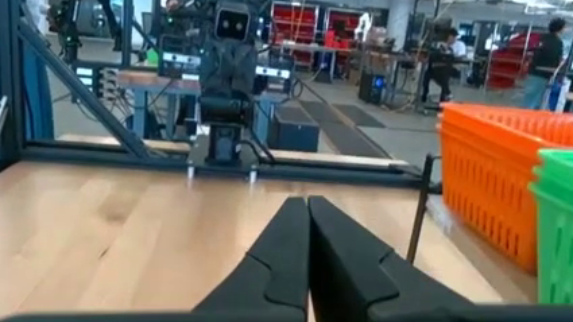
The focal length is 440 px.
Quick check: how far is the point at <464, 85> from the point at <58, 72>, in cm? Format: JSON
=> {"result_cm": 527.8}
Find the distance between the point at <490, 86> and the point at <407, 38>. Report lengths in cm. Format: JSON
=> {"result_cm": 112.5}
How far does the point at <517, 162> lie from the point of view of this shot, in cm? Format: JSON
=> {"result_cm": 23.5}
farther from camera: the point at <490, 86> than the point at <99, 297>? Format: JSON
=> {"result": true}
